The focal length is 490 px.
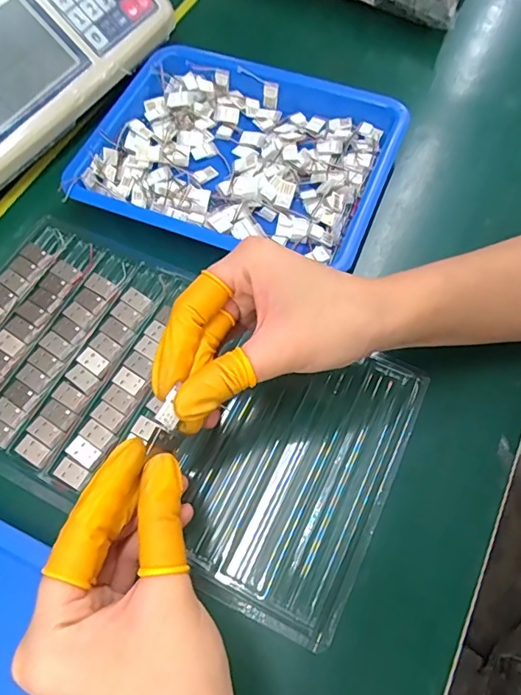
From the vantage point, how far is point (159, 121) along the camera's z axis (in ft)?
1.288

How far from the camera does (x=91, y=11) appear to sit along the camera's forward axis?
38.4 centimetres

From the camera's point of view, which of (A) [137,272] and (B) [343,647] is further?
(A) [137,272]

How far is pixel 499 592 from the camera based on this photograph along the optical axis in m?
0.427

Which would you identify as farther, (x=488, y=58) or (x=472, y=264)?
(x=488, y=58)

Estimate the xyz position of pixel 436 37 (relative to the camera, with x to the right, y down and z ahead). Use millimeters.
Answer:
(156, -275, 438)

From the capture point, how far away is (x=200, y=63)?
400 mm

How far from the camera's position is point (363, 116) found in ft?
1.264

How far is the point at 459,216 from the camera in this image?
36.2cm

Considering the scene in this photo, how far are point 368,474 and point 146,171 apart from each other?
10.64 inches

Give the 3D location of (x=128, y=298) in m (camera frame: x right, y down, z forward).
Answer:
(-0.088, -0.033, 0.328)

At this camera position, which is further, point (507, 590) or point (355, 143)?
point (507, 590)

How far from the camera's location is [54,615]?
173 mm

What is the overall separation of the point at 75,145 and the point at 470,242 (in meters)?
0.315

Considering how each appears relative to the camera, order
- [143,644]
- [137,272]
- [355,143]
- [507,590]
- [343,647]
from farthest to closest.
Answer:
[507,590] > [355,143] > [137,272] > [343,647] > [143,644]

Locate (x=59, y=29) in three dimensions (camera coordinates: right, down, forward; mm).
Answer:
(-152, -241, 373)

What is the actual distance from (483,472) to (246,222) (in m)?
0.223

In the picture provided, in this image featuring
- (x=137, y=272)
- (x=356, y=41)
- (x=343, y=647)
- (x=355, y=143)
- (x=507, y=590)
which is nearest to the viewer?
(x=343, y=647)

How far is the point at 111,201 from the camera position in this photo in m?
0.341

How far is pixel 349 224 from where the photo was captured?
0.348 meters

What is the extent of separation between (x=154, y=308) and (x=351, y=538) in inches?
7.34

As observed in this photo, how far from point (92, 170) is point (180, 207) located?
0.235 feet

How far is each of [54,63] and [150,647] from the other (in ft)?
1.293
